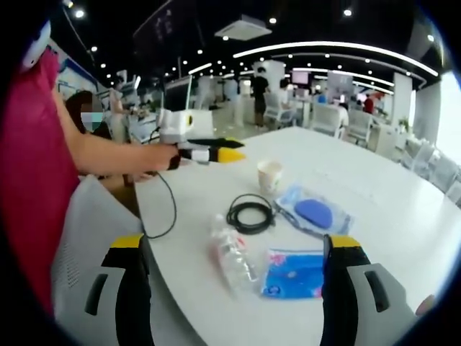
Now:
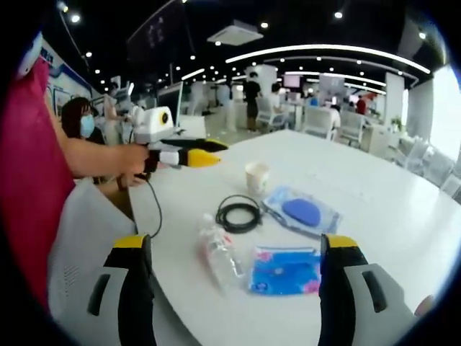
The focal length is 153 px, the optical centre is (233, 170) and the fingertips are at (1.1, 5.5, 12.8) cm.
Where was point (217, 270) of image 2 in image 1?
[228, 273]
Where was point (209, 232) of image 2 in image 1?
[222, 234]
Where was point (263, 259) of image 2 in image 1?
[277, 262]
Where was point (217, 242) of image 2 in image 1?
[230, 245]
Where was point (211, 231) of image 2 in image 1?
[223, 233]
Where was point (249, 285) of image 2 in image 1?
[262, 289]
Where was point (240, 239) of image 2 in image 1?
[252, 241]
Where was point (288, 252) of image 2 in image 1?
[301, 255]
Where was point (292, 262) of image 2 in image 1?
[305, 265]
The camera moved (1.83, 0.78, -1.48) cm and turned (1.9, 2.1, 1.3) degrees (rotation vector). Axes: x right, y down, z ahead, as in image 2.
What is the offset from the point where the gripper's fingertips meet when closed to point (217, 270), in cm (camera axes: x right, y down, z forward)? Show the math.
In image 1: (228, 273)
Lens distortion: too large to triangulate
Estimated depth ≈ 22.0 cm
Right of the camera ≈ -2.8 cm
Down from the camera ≈ 17.2 cm
Offset = (right, down, depth) − fingertips = (-2.8, 17.2, 22.0) − (1.1, 5.5, 12.8) = (-3.9, 11.7, 9.2) cm
Between the fingers? no
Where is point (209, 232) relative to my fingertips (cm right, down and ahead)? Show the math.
In image 1: (222, 234)
Lens distortion: small
Without the rotation = (222, 234) rotated by (-1.9, -2.1, -1.3) degrees = (218, 241)
Shift in x = 218 − 209 = 9 px, too small to triangulate
Estimated depth ≈ 27.2 cm
Right of the camera ≈ -4.5 cm
Down from the camera ≈ 11.9 cm
Offset = (right, down, depth) − fingertips = (-4.5, 11.9, 27.2) − (1.1, 5.5, 12.8) = (-5.6, 6.4, 14.4) cm
Between the fingers? no
